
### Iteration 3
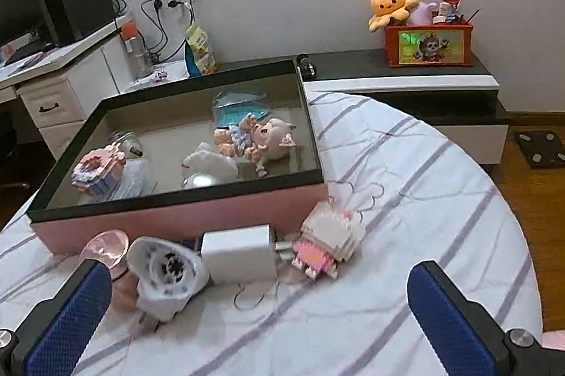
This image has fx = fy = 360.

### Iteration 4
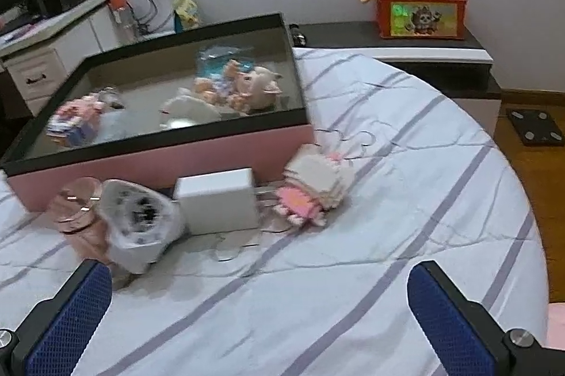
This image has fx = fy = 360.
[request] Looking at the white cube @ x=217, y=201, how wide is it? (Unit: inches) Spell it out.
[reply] Two inches
